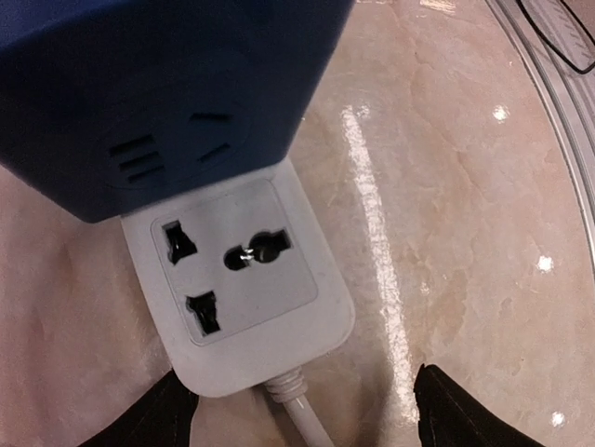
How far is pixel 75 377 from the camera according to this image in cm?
9.1

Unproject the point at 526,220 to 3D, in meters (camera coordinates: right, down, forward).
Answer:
(0.109, -0.002, 0.131)

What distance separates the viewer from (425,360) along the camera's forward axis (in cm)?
11.0

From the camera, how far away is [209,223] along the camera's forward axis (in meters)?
0.079

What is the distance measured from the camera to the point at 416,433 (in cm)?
10.3

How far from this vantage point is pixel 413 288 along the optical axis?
11.6cm

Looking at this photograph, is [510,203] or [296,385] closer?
[296,385]

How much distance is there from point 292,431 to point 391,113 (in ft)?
0.429

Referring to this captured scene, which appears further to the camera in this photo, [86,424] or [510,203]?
[510,203]

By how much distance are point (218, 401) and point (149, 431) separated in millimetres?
35

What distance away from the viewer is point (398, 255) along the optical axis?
0.118 meters

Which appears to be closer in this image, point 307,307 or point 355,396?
point 307,307

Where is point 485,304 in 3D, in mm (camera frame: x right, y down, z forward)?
(78, 33, 119)

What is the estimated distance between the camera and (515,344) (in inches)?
4.59

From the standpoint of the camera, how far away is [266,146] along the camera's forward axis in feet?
0.237

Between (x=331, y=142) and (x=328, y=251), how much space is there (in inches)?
2.25

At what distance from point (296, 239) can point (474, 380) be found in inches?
3.88

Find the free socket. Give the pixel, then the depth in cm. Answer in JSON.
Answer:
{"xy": [232, 270], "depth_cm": 7.7}
